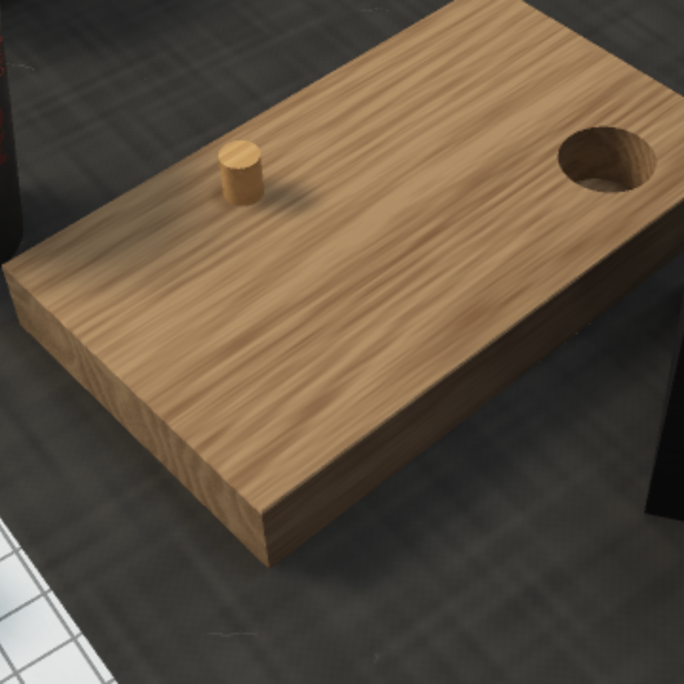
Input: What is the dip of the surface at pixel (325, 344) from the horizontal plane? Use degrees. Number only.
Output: 0
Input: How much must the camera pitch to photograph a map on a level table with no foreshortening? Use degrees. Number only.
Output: 41
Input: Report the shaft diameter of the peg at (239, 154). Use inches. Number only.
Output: 0.4
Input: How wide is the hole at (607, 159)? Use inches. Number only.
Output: 1.1
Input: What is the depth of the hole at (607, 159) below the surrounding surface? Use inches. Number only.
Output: 0.8
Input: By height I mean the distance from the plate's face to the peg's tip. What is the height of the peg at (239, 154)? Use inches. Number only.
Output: 0.6
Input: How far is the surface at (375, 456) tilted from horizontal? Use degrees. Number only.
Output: 90
